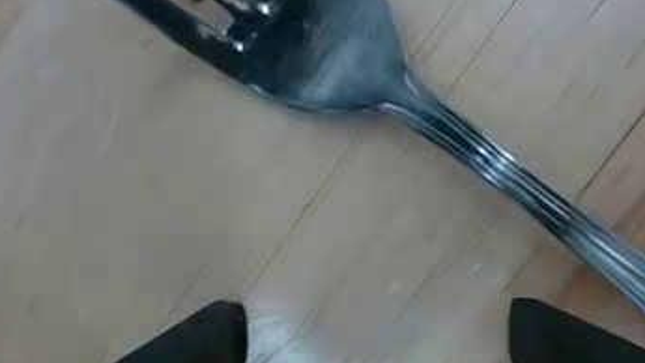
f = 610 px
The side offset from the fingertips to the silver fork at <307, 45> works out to 0.5 inches to the left.
